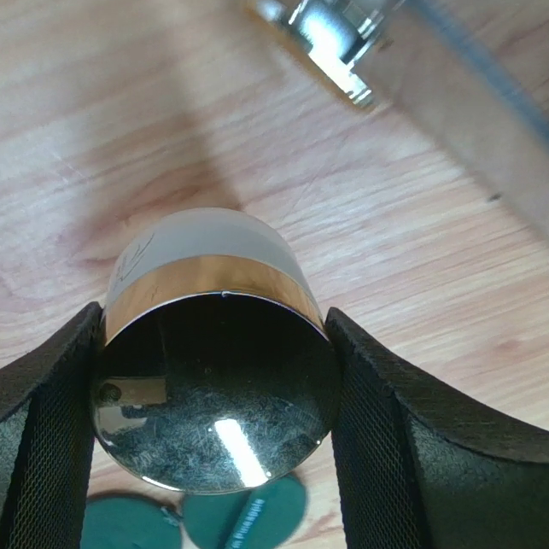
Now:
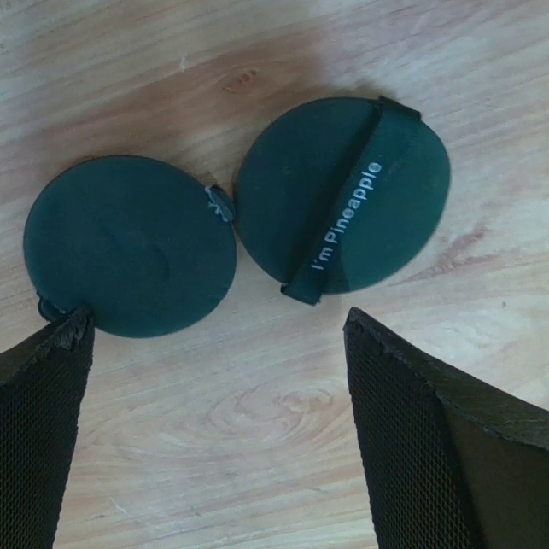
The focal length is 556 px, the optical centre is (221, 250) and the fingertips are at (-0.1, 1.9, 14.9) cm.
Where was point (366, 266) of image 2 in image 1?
[263, 544]
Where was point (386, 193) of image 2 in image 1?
[268, 510]
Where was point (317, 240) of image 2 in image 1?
[230, 537]
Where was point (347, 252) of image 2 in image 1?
[250, 542]
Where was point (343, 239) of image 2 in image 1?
[247, 536]
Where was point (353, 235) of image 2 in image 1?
[252, 531]
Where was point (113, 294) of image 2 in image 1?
out of view
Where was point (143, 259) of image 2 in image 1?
out of view
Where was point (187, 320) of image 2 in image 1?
out of view
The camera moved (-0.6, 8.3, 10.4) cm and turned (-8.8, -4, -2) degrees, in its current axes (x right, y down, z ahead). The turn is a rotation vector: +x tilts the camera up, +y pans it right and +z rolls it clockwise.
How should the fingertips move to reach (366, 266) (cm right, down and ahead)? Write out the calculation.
In image 1: (263, 544)
Lens distortion: small
With the camera's turn undone = (263, 544) rotated by (8.8, 4, 2) degrees = (290, 446)
Disparity in y = 446 - 266 = 180 px
Pixels from centre = 446 - 250 = 196 px
Depth = (focal length * move down - pixels from centre * move ahead) / disparity = (556 * 8.3 - 196 * 10.4) / 180 = (4614.8 - 2038.4) / 180 = 2576.4 / 180 = 14.3 cm
Right of the camera = (x - centre x) * depth / focal length = (366 - 221) * 14.3 / 556 = 3.7 cm
Down from the camera = (y - centre y) * depth / focal length = (266 - 250) * 14.3 / 556 = 0.4 cm
Offset = (right, down, depth) - fingertips = (3.7, 0.4, 14.3) - (-0.1, 1.9, 14.9) = (3.8, -1.5, -0.6) cm
If I closed now, would that point be between the fingertips? maybe
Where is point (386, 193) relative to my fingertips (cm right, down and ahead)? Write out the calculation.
In image 1: (268, 510)
Lens distortion: small
With the camera's turn undone = (268, 510) rotated by (8.8, 4, 2) degrees = (296, 416)
Disparity in y = 416 - 193 = 223 px
Pixels from centre = 416 - 250 = 166 px
Depth = (focal length * move down - pixels from centre * move ahead) / disparity = (556 * 8.3 - 166 * 10.4) / 223 = (4614.8 - 1726.4) / 223 = 2888.4 / 223 = 13.0 cm
Right of the camera = (x - centre x) * depth / focal length = (386 - 221) * 13.0 / 556 = 3.9 cm
Down from the camera = (y - centre y) * depth / focal length = (193 - 250) * 13.0 / 556 = -1.3 cm
Offset = (right, down, depth) - fingertips = (3.9, -1.3, 13.0) - (-0.1, 1.9, 14.9) = (4.0, -3.2, -1.9) cm
If I closed now, would that point be between the fingertips? no
